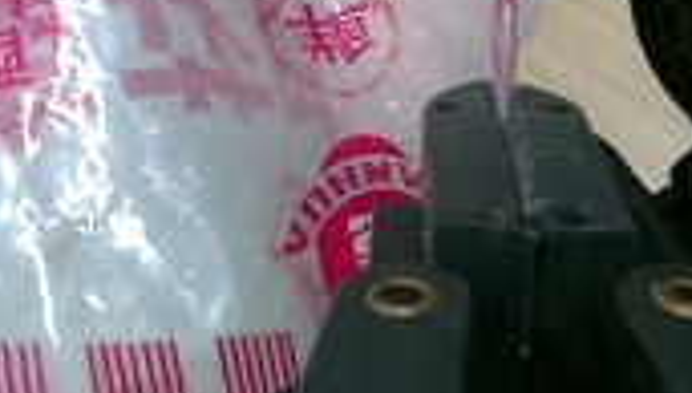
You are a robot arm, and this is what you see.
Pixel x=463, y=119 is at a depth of one hundred nine millimetres.
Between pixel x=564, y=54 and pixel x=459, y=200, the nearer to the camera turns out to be pixel x=459, y=200.
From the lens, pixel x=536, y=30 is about two hundred eighty millimetres away.
